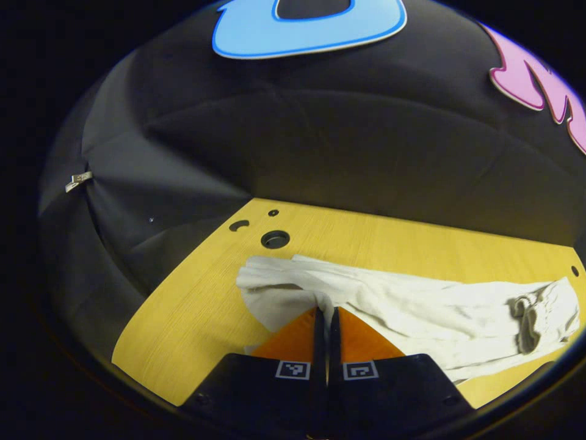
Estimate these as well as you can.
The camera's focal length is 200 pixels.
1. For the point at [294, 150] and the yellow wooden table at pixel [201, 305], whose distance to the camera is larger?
point at [294, 150]
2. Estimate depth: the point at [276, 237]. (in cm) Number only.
34.2
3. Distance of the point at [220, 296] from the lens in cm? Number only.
23.5
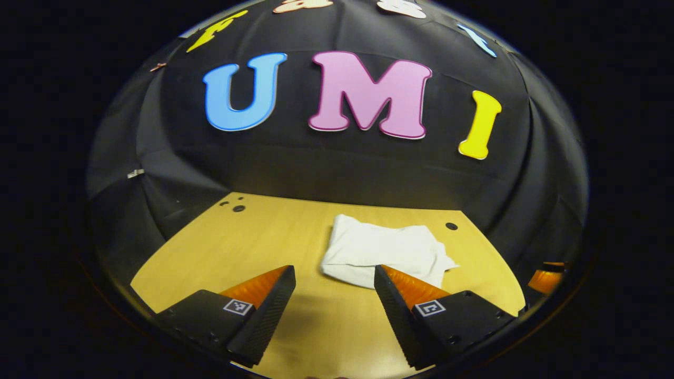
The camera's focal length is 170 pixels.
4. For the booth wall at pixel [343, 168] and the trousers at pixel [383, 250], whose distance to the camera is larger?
booth wall
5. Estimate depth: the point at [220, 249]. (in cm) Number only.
35.9
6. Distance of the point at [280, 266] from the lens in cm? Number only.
35.0
